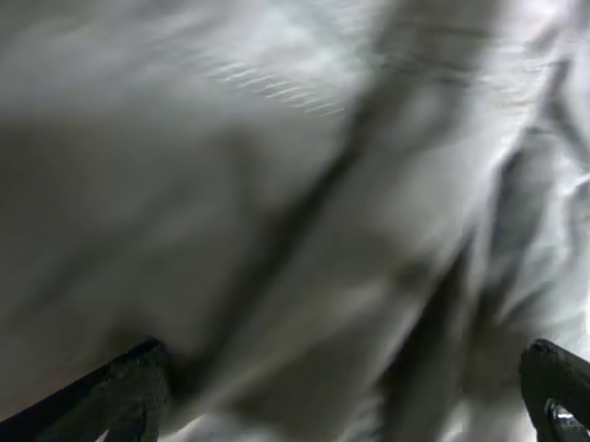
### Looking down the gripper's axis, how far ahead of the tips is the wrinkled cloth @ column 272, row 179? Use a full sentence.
Moving straight along its axis, the tool tip reaches the level of the wrinkled cloth @ column 272, row 179 after 4.7 centimeters.

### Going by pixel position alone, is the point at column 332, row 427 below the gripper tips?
Yes.

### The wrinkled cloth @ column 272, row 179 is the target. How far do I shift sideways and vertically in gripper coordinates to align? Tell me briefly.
Shift 2.3 centimeters to the left and 2.9 centimeters up.

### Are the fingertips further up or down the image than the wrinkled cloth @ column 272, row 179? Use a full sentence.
In the image, the fingertips appear further down.

